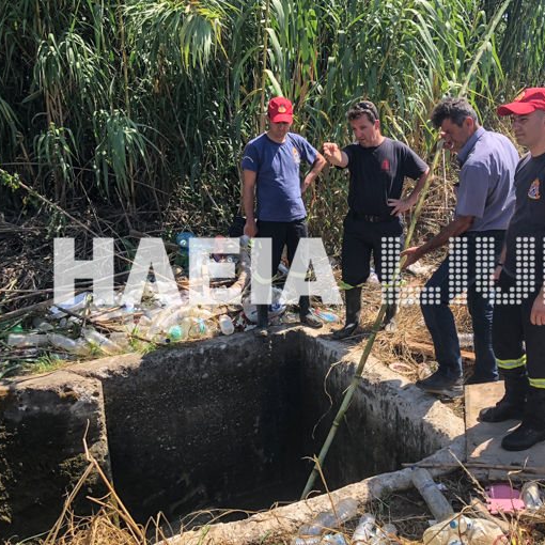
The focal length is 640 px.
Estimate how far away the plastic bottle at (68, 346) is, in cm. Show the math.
Edges: (47, 339), (90, 350)
Physical span ≈ 27.6 cm
Apparent span = √((90 - 47)² + (350 - 339)²) = 44 px
Distance = focal length × physical span / apparent span = 640 × 27.6 / 44 = 401.5 cm
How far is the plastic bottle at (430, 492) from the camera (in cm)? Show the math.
Edges: (415, 468), (447, 519)
Physical span ≈ 23.9 cm
Apparent span = √((447 - 415)² + (519 - 468)²) = 60 px
Distance = focal length × physical span / apparent span = 640 × 23.9 / 60 = 254.9 cm
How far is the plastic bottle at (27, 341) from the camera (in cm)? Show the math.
Edges: (7, 340), (48, 340)
Physical span ≈ 25.7 cm
Apparent span = 48 - 7 = 41 px
Distance = focal length × physical span / apparent span = 640 × 25.7 / 41 = 401.2 cm
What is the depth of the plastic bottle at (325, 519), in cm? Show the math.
Edges: (304, 535), (357, 501)
Physical span ≈ 24.8 cm
Apparent span = √((357 - 304)² + (535 - 501)²) = 63 px
Distance = focal length × physical span / apparent span = 640 × 24.8 / 63 = 251.9 cm
